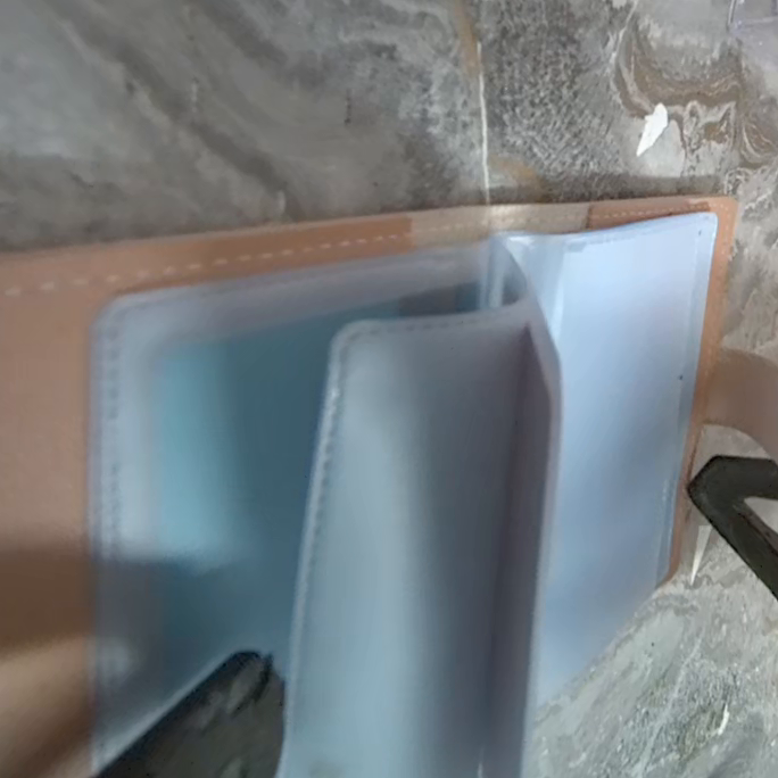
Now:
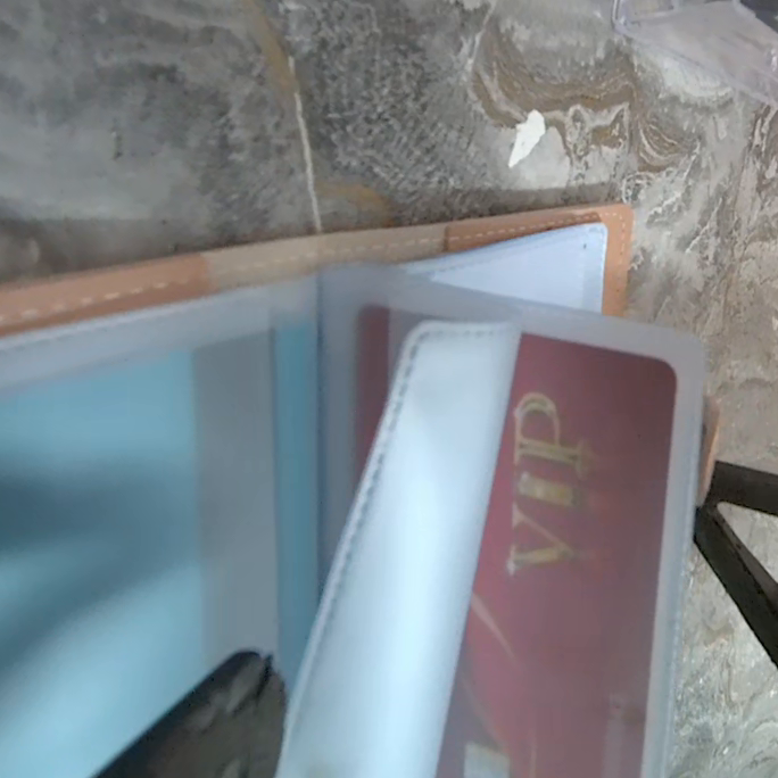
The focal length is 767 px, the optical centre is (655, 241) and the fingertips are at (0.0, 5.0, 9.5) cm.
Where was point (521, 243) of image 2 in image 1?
[648, 226]
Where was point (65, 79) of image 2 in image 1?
[316, 51]
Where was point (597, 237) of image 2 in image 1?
[709, 225]
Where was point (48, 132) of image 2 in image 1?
[300, 97]
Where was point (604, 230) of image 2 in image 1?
[714, 219]
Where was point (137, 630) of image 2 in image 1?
[346, 548]
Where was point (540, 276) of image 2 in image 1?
[663, 259]
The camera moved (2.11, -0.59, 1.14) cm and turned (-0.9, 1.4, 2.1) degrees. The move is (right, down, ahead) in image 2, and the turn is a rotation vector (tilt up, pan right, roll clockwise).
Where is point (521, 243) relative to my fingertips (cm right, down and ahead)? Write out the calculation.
In image 1: (648, 226)
Lens distortion: small
With the camera's turn undone = (648, 226) rotated by (0.9, -1.4, -2.1) degrees = (628, 215)
Shift in x = 628 - 521 = 107 px
Pixels from centre = 628 - 655 = -27 px
Depth = (focal length * move right - pixels from centre * move ahead) / shift = (767 * 2.11 - (-27) * 1.14) / 107 = (1618.37 - (-30.78)) / 107 = 1649.15 / 107 = 15.4 cm
Right of the camera = (x - centre x) * depth / focal length = (521 - 655) * 15.4 / 767 = -2.7 cm
Down from the camera = (y - centre y) * depth / focal length = (243 - 241) * 15.4 / 767 = 0.0 cm
Offset = (right, down, depth) - fingertips = (-2.7, 0.0, 15.4) - (0.0, 5.0, 9.5) = (-2.7, -5.0, 5.9) cm
If I closed now, would that point be between the fingertips? no
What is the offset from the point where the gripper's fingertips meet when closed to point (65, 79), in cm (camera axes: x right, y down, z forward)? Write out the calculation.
In image 1: (316, 51)
Lens distortion: small
With the camera's turn undone = (316, 51) rotated by (0.9, -1.4, -2.1) degrees = (285, 49)
Shift in x = 285 - 65 = 220 px
Pixels from centre = 285 - 655 = -370 px
Depth = (focal length * move right - pixels from centre * move ahead) / shift = (767 * 2.11 - (-370) * 1.14) / 220 = (1618.37 - (-421.8)) / 220 = 2040.17 / 220 = 9.3 cm
Right of the camera = (x - centre x) * depth / focal length = (65 - 655) * 9.3 / 767 = -7.2 cm
Down from the camera = (y - centre y) * depth / focal length = (79 - 241) * 9.3 / 767 = -2.0 cm
Offset = (right, down, depth) - fingertips = (-7.2, -2.0, 9.3) - (0.0, 5.0, 9.5) = (-7.2, -7.0, -0.2) cm
If I closed now, would that point be between the fingertips? no
